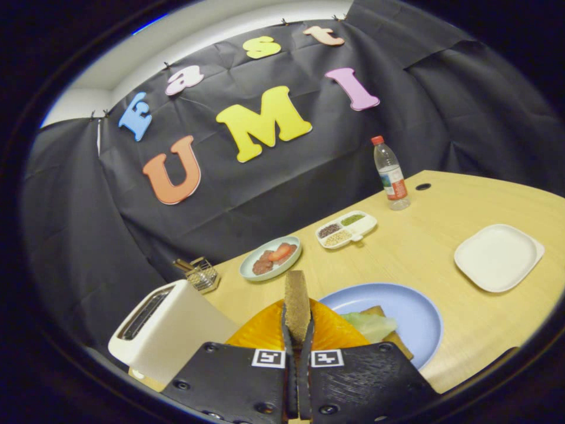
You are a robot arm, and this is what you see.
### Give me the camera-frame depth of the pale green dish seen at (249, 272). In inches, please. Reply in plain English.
From where the picture was taken, the pale green dish seen at (249, 272) is about 20.2 inches away.

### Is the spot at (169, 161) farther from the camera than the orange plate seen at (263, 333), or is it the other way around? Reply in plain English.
Comparing the spot at (169, 161) with the orange plate seen at (263, 333), the object at greater depth is the spot at (169, 161).

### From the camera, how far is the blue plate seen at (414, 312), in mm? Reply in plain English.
The blue plate seen at (414, 312) lies at roughly 165 millimetres from the camera.

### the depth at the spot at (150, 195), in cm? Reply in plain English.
The estimated depth of the spot at (150, 195) from the camera is 77.5 centimetres.

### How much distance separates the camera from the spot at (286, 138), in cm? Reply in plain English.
The spot at (286, 138) has a depth from the camera of 76.0 centimetres.

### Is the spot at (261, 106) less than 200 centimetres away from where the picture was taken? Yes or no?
yes

